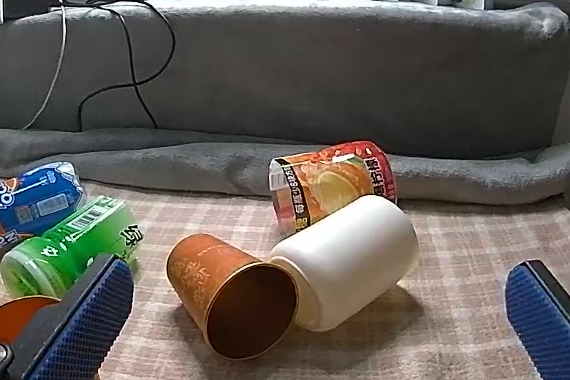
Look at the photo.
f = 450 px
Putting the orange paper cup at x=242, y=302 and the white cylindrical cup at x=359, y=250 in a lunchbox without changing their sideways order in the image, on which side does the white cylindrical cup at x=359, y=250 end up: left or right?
right
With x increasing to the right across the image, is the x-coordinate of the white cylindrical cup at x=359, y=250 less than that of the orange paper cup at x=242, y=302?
no
